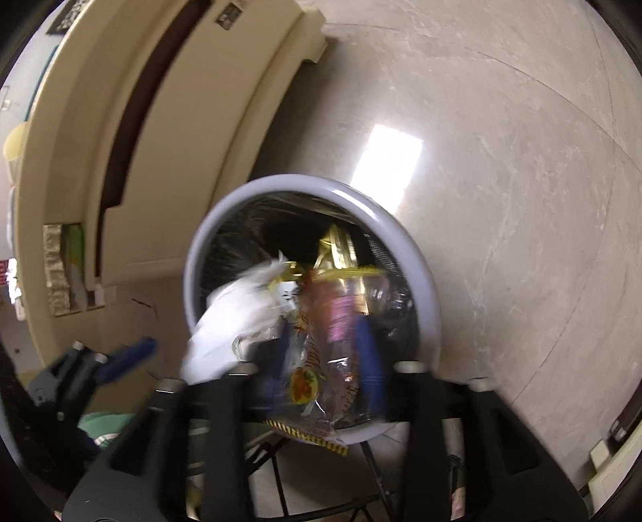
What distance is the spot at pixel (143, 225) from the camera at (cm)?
Its depth is about 28.5 centimetres.
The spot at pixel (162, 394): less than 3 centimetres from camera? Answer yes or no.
no
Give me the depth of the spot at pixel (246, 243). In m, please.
Approximately 0.239 metres.
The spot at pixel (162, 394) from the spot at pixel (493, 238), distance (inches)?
Straight line: 16.3 inches.
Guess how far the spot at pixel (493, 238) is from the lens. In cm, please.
The camera is 31.5 centimetres from the spot at pixel (493, 238).
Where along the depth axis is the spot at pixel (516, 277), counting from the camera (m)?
Approximately 0.303 metres.
